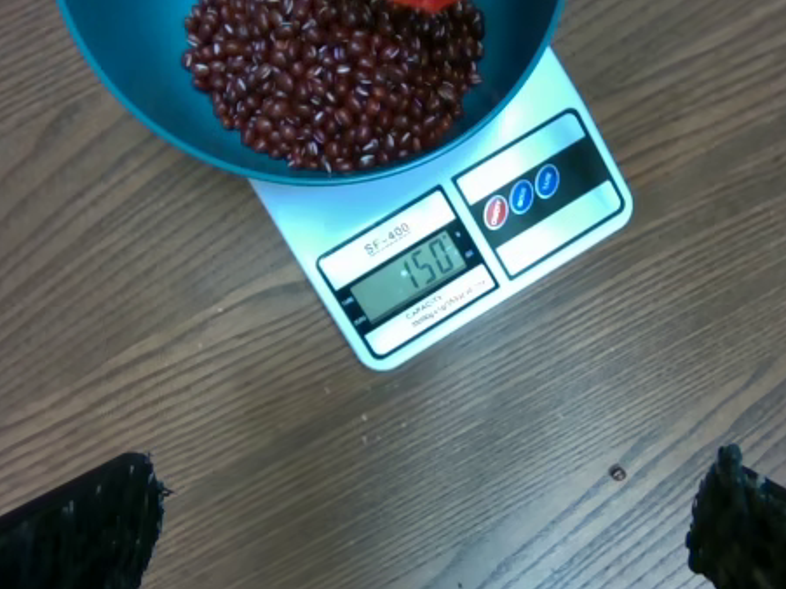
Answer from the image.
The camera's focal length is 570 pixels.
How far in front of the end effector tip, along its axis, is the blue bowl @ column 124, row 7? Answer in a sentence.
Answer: Ignoring sideways offset, the blue bowl @ column 124, row 7 is ahead of the fingertips along the gripper's pointing direction by 6.2 in.
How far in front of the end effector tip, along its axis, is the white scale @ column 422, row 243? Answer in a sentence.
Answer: Ignoring sideways offset, the white scale @ column 422, row 243 is ahead of the fingertips along the gripper's pointing direction by 6.9 in.
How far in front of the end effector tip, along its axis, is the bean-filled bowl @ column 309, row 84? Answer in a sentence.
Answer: Ignoring sideways offset, the bean-filled bowl @ column 309, row 84 is ahead of the fingertips along the gripper's pointing direction by 6.3 in.
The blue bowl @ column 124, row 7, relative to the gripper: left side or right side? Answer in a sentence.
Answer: Relative to the gripper, the blue bowl @ column 124, row 7 is on the left.
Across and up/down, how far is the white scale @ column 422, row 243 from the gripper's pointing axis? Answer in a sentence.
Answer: Aligning the claw with the white scale @ column 422, row 243 in the gripper's own frame takes 0.3 in left and 1.0 in down.
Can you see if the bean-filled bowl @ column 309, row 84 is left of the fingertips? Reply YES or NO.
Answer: YES
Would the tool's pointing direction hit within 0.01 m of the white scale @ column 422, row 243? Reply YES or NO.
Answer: NO
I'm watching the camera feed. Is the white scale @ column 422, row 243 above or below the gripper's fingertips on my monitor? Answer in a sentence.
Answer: In the picture, the white scale @ column 422, row 243 is above the gripper's fingertips.
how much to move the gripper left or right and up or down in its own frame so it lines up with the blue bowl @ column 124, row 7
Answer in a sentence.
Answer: In gripper coordinates, pointing the fingers straight at the blue bowl @ column 124, row 7 calls for a shift of 4.5 in left and 2.9 in up.
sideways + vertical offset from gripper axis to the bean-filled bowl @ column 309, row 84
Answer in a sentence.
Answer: To center the bean-filled bowl @ column 309, row 84 on the tool axis, the gripper moves 1.9 in left and 1.8 in up.
